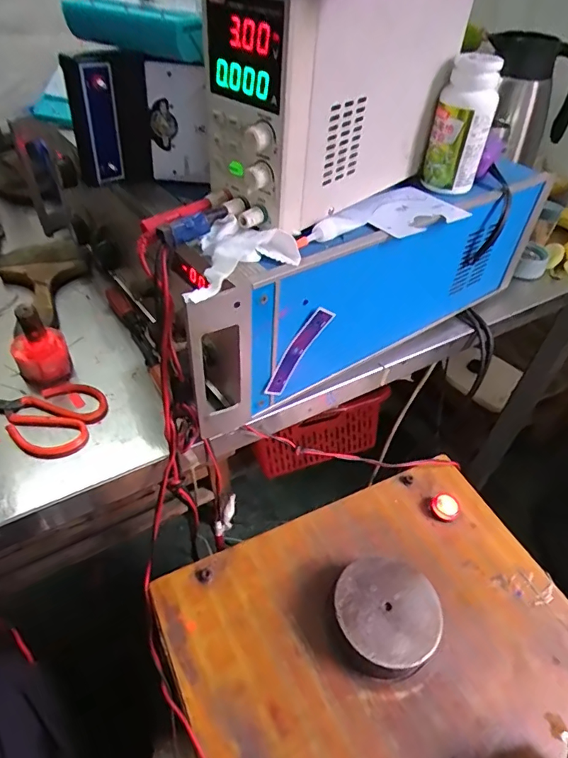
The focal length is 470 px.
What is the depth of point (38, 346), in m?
0.41
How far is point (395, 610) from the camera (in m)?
0.40
